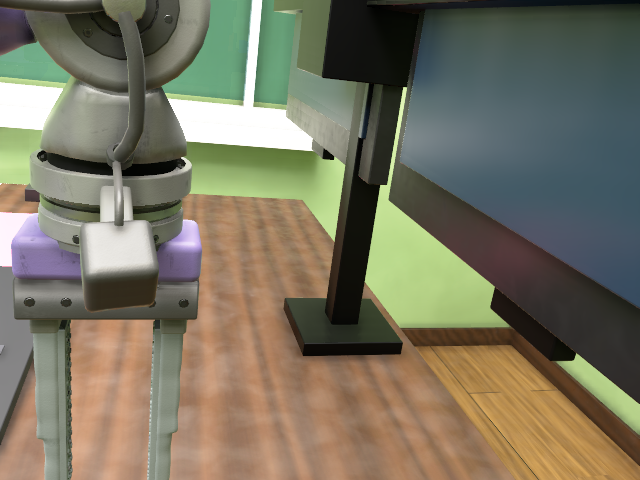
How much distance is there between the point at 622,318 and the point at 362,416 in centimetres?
39.6

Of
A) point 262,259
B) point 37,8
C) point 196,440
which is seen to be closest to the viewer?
point 37,8

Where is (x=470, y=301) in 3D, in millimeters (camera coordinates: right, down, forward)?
(621, 254, 2440)

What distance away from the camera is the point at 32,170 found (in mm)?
250

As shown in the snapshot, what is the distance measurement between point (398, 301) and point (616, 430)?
868 millimetres

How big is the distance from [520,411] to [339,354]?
4.973ft

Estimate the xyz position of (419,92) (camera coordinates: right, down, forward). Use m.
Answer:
(0.097, -0.143, 0.575)

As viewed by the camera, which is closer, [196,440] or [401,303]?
[196,440]

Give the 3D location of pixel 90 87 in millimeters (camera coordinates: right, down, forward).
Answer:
(-90, -59, 231)

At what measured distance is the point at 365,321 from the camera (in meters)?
0.855

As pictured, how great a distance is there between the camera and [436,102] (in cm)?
53.9

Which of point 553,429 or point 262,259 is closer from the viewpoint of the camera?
point 262,259

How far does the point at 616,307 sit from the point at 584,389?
200.6cm

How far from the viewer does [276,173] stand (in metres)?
2.053

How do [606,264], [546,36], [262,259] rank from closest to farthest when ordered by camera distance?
[606,264], [546,36], [262,259]

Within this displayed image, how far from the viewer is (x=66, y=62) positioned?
22.0 cm

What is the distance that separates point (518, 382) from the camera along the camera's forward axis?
2258 mm

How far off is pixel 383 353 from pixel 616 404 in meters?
1.542

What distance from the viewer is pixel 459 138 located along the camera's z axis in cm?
49.5

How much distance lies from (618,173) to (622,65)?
59mm

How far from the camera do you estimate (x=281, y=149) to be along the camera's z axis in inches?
79.83

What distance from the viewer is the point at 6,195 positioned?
1.255 m

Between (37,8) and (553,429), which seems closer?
(37,8)
